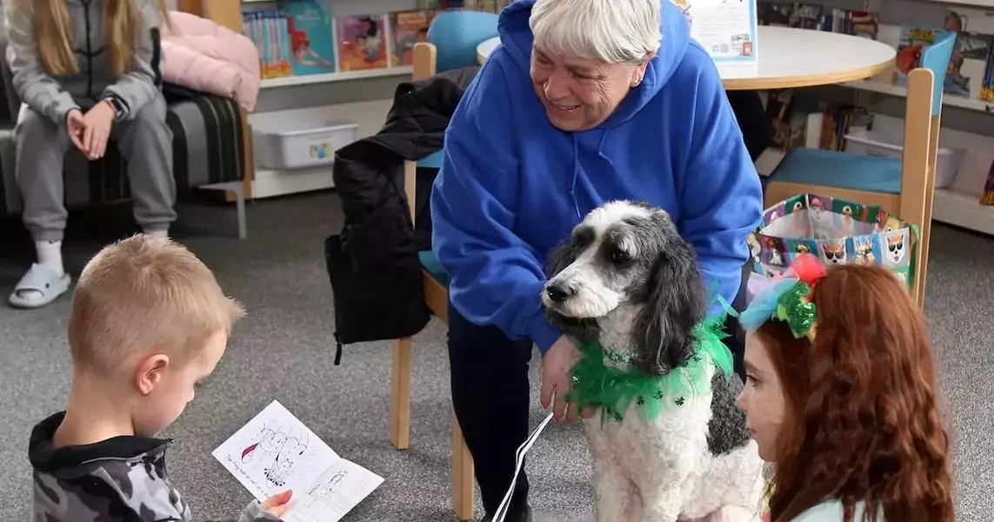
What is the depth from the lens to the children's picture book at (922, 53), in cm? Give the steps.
Edges: (897, 53), (952, 53)
True size across the line of sight ≈ 19.2 cm
Size in the image = 952 - 897 = 55 px
Focal length ≈ 1010 px
Depth = focal length · true size / size in the image = 1010 · 19.2 / 55 = 352.6 cm
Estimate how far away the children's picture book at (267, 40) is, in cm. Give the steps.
Edges: (267, 11), (267, 78)
True size across the line of sight ≈ 25.3 cm
Size in the image = 78 - 11 = 67 px
Depth = focal length · true size / size in the image = 1010 · 25.3 / 67 = 381.4 cm
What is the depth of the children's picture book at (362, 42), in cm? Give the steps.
Edges: (362, 15), (362, 69)
True size across the line of sight ≈ 21.5 cm
Size in the image = 69 - 15 = 54 px
Depth = focal length · true size / size in the image = 1010 · 21.5 / 54 = 402.1 cm
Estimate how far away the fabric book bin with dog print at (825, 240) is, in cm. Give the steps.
Edges: (750, 236), (918, 242)
True size across the line of sight ≈ 38.3 cm
Size in the image = √((918 - 750)² + (242 - 236)²) = 168 px
Depth = focal length · true size / size in the image = 1010 · 38.3 / 168 = 230.3 cm
